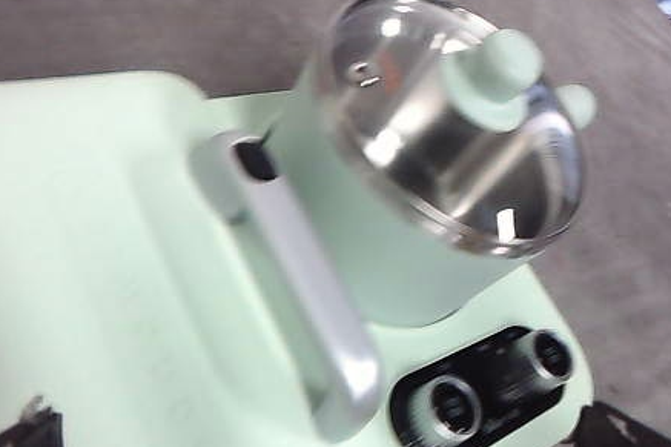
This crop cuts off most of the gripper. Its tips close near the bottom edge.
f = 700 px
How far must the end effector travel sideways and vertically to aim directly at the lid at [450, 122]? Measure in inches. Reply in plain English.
2.3 inches to the right and 0.7 inches up in the gripper frame.
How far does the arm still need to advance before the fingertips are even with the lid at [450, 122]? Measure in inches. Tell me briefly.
8.7 inches along the approach axis.
